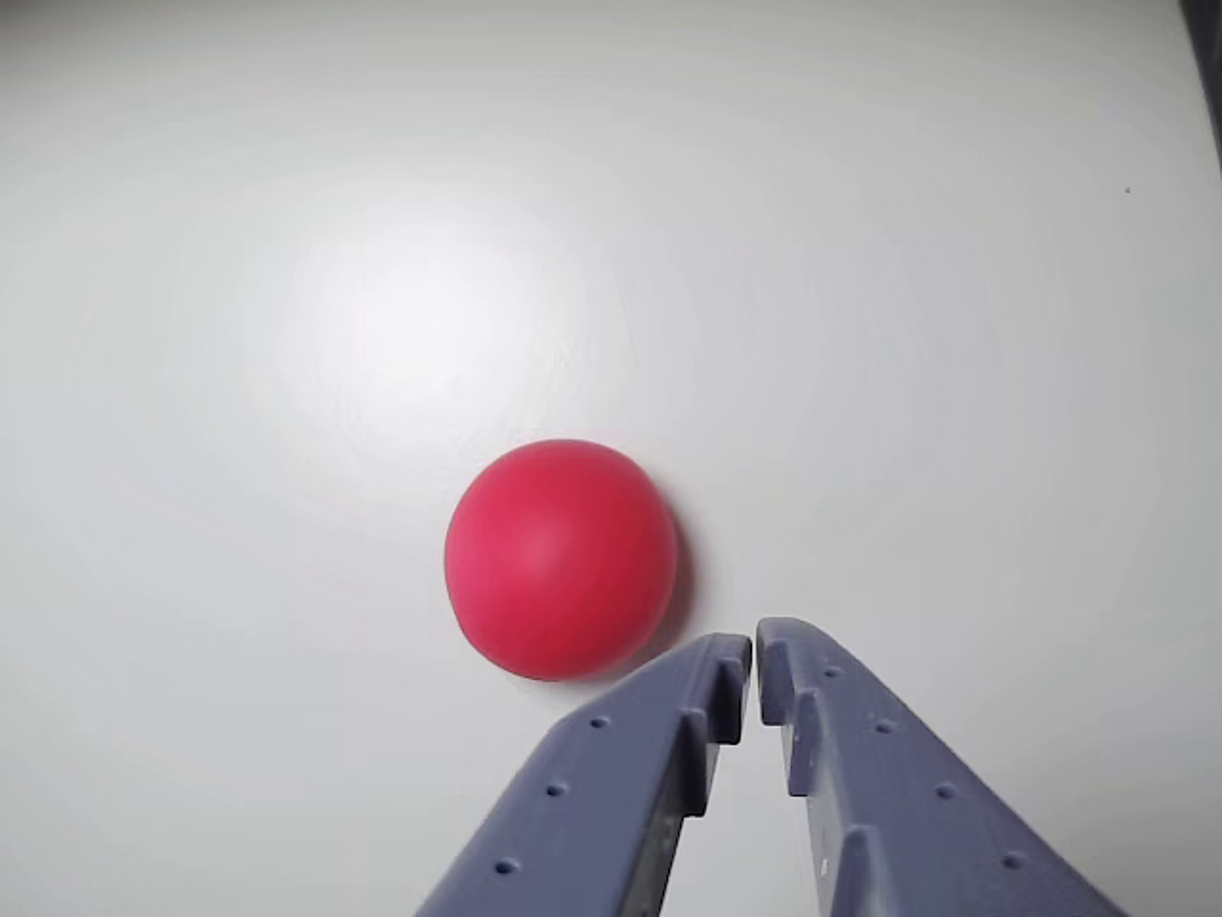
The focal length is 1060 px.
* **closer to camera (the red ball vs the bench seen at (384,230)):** the red ball
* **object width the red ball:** 2 inches
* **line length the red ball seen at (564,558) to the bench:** 5 inches
